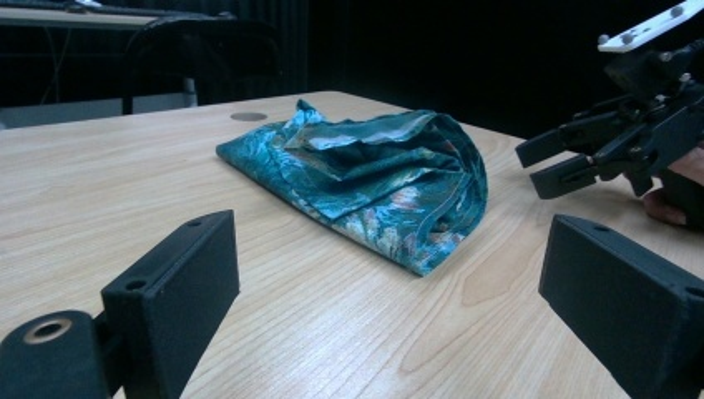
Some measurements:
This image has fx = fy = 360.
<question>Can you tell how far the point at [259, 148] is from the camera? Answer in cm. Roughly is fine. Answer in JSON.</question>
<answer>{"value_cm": 31}</answer>
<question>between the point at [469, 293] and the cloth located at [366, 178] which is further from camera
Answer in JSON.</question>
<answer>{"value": "cloth located at [366, 178]"}</answer>
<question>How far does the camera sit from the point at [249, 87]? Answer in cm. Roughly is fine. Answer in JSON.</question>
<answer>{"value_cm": 143}</answer>
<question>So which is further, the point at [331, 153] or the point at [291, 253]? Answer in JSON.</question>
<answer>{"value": "point at [331, 153]"}</answer>
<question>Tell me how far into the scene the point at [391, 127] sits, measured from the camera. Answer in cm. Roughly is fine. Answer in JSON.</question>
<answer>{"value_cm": 27}</answer>
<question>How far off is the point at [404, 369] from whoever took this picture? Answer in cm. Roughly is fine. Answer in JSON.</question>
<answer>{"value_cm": 16}</answer>
